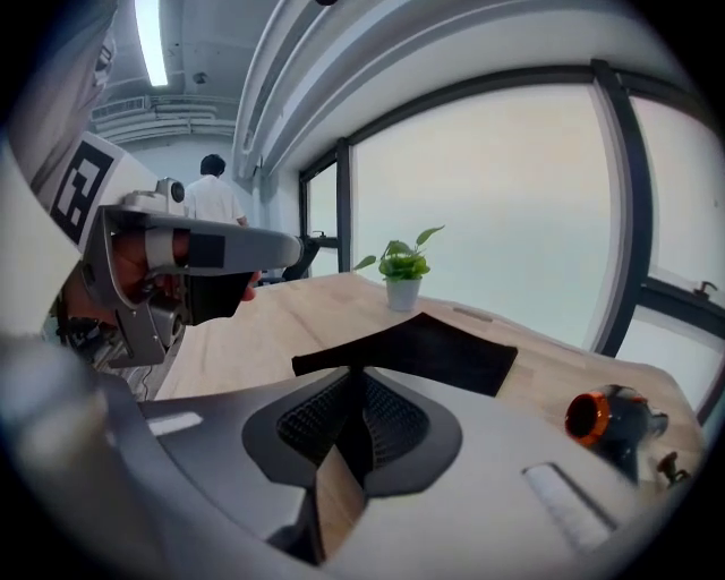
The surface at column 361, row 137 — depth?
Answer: Approx. 104.1 cm.
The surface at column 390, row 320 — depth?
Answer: Approx. 43.6 cm.
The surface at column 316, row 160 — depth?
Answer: Approx. 149.1 cm.
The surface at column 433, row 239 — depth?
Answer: Approx. 86.5 cm.
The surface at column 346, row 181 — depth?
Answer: Approx. 124.0 cm.
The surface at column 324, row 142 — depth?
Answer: Approx. 116.1 cm.
